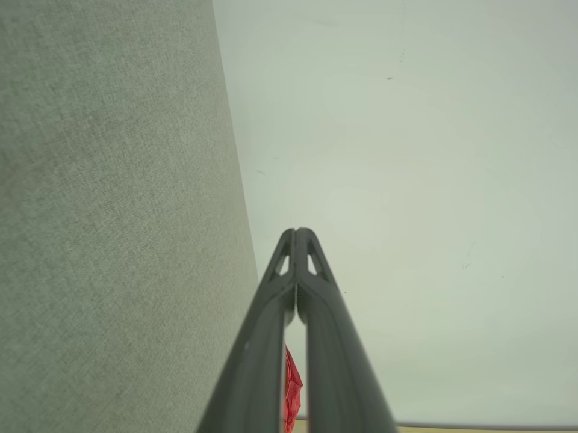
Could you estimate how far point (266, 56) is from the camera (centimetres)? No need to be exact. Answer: approx. 48 cm
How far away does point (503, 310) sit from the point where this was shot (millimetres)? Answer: approx. 614 mm
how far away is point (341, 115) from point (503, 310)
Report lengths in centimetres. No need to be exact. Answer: approx. 55 cm
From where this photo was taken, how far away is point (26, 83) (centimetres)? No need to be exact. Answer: approx. 13 cm
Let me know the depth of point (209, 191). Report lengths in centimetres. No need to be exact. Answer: approx. 34 cm
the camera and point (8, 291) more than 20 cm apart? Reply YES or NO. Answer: NO
